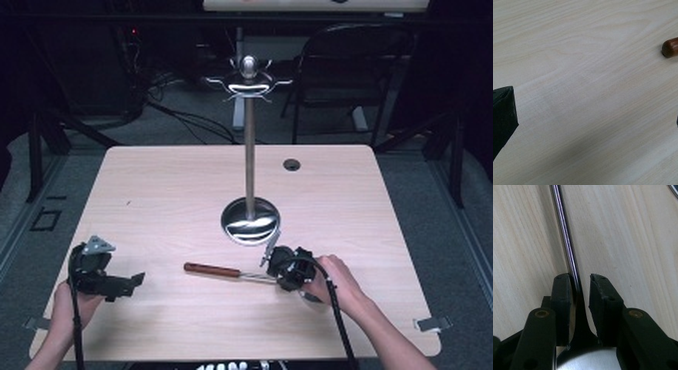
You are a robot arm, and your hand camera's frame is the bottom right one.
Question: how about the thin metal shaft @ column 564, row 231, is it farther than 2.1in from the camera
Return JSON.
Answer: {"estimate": true}

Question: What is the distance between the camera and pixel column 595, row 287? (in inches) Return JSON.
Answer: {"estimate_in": 3.4}

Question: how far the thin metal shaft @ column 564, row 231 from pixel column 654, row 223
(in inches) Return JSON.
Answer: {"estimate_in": 2.7}

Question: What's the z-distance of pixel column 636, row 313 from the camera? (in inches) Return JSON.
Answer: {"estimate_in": 2.8}

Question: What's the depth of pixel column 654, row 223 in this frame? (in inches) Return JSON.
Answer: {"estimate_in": 5.2}

